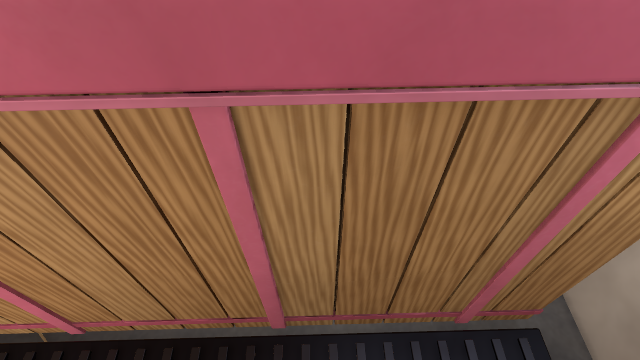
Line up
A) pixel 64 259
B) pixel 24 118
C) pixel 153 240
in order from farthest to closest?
pixel 64 259 → pixel 153 240 → pixel 24 118

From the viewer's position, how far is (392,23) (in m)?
0.636

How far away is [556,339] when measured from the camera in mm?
2263

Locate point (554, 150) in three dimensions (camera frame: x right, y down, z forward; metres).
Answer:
(0.652, -0.082, 0.984)

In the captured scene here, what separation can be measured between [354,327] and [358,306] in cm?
49.0

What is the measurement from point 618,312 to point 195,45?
2.537 m

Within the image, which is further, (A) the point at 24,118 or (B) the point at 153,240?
(B) the point at 153,240

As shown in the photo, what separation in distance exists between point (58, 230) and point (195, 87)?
0.914 m

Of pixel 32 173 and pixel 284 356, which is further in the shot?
pixel 284 356

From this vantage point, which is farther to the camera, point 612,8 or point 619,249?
point 619,249

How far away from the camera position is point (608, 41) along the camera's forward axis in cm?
67.4

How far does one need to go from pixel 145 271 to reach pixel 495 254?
1.482 meters

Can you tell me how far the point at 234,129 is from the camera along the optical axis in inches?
34.77

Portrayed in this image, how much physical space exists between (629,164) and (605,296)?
1487 millimetres

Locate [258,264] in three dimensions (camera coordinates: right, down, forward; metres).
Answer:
(-0.251, 0.346, 1.446)

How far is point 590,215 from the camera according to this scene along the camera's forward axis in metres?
1.253

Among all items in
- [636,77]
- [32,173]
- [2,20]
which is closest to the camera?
[2,20]

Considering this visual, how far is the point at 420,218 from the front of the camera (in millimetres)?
1241

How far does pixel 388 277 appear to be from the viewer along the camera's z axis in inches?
64.09

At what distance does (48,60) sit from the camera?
2.219 ft

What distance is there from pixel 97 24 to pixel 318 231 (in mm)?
900

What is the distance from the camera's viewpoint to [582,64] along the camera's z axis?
71.3cm

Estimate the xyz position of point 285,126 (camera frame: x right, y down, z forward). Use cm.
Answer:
(-8.7, -13.5, 88.9)
